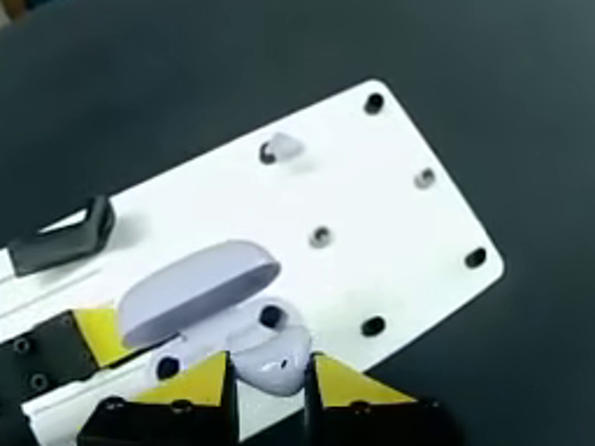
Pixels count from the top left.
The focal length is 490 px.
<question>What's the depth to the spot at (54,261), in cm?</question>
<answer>24.3 cm.</answer>
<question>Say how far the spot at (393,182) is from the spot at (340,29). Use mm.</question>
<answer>132 mm.</answer>
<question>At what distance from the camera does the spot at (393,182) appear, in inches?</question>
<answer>12.1 in.</answer>
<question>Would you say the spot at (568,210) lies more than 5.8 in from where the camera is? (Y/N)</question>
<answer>Y.</answer>
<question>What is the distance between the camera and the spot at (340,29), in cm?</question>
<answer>35.0 cm.</answer>
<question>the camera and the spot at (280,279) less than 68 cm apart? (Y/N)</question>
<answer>Y.</answer>
